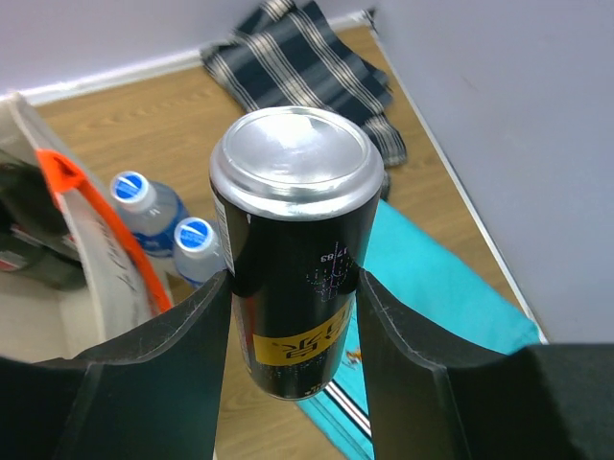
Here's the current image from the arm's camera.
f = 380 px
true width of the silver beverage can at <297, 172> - 2.0 inches
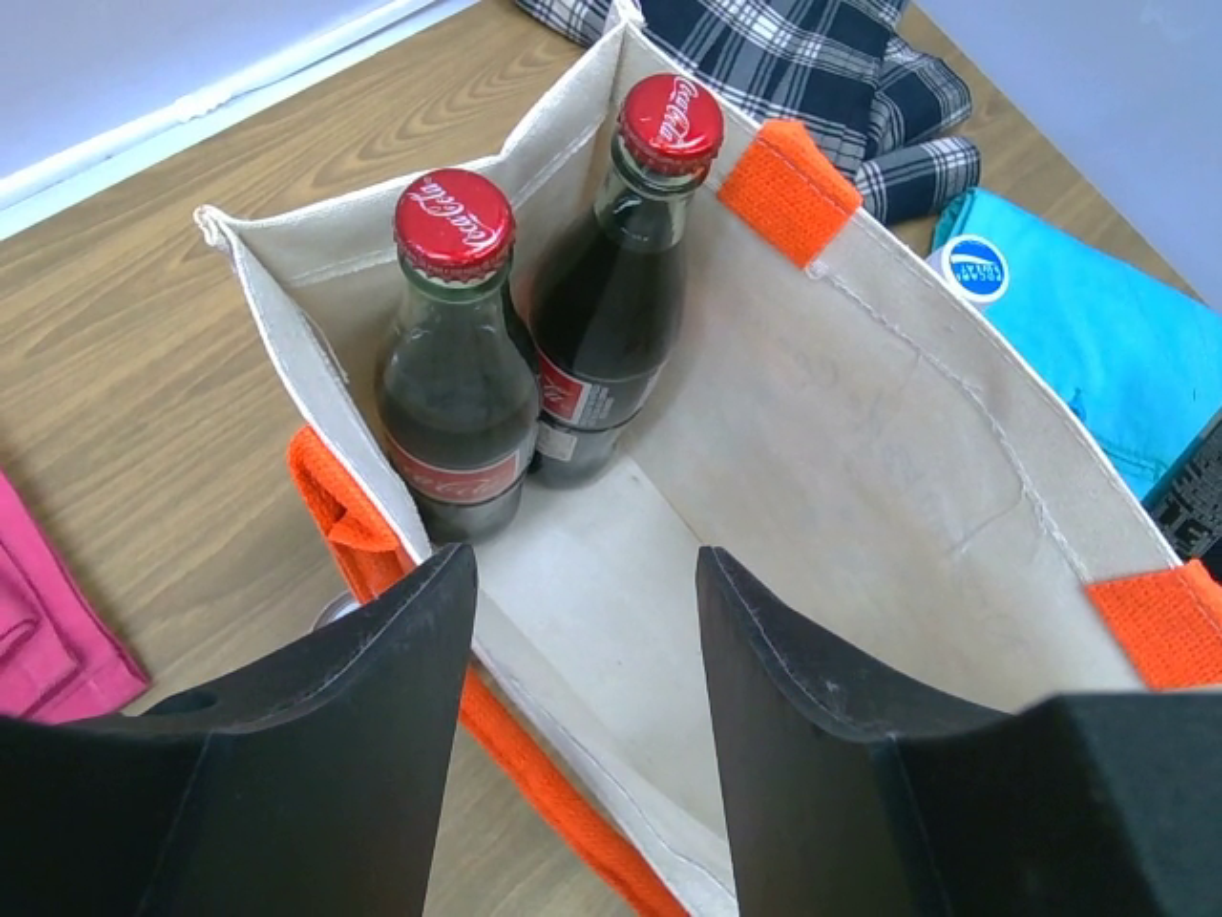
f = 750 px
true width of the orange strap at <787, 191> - 1.5 inches
